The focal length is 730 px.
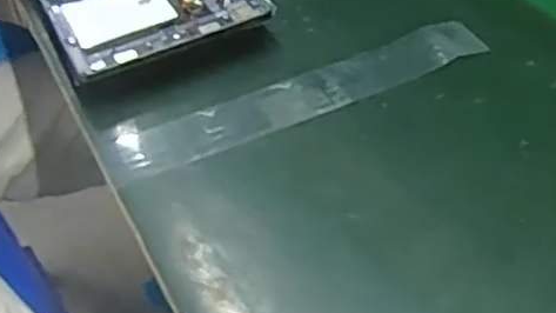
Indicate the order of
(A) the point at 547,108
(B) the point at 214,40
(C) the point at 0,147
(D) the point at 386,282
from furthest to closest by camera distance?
1. (C) the point at 0,147
2. (B) the point at 214,40
3. (A) the point at 547,108
4. (D) the point at 386,282

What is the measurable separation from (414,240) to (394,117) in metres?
0.115

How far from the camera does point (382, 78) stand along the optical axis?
22.65 inches

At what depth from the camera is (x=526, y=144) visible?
1.692 feet

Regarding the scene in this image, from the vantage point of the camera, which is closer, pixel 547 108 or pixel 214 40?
pixel 547 108

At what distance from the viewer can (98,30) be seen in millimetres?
609

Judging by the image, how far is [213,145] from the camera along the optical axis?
1.760 ft

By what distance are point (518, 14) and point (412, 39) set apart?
0.298 ft

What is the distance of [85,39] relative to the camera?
23.64 inches

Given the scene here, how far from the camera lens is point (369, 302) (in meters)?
0.434

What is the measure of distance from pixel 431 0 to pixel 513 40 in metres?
0.085

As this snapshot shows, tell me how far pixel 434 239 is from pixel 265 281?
0.110m

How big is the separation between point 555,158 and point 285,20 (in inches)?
10.03

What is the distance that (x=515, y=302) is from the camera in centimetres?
43.0

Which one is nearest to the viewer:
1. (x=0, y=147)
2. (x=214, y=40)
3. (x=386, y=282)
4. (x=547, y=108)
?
(x=386, y=282)

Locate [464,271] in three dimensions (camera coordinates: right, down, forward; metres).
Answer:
(0.114, 0.070, 0.445)

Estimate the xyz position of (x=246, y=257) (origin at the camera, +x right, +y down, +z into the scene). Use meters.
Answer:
(-0.019, 0.062, 0.458)

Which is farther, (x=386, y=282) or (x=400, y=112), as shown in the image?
(x=400, y=112)

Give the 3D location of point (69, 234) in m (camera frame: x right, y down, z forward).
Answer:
(-0.422, 0.158, 1.512)

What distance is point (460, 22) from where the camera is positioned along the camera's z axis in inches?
23.82

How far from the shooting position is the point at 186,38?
1.963 ft

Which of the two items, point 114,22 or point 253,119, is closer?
point 253,119

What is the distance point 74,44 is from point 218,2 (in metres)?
0.123
